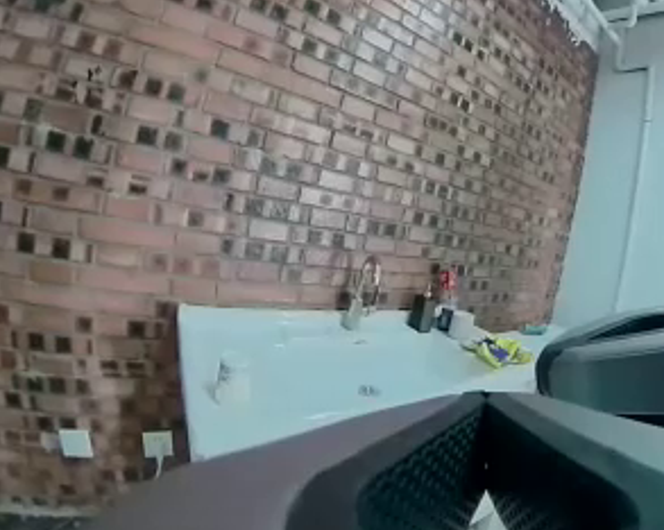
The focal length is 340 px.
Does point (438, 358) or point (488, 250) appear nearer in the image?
point (438, 358)

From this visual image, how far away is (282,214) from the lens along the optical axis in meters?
1.057

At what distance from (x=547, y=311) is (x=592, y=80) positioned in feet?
5.068

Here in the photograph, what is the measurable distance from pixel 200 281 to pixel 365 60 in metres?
0.827

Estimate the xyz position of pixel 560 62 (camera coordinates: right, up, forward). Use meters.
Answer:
(1.143, 1.130, 1.366)

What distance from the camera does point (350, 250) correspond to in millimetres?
1170

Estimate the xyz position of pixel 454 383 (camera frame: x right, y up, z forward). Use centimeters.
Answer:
(31.3, -33.7, 88.7)

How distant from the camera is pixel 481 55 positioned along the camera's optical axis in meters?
1.173

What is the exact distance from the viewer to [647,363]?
0.293 feet

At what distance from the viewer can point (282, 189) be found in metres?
1.040

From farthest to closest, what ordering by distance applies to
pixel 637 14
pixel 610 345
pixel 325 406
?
pixel 637 14 → pixel 325 406 → pixel 610 345

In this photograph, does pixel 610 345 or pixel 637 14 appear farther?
pixel 637 14

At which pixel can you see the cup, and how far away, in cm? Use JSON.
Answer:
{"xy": [230, 379], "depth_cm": 67.1}

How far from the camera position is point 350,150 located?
1.086m

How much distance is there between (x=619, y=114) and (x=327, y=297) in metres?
1.925

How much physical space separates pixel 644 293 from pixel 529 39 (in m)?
1.488

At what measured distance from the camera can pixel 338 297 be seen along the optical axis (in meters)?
1.193

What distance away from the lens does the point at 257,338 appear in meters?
0.988
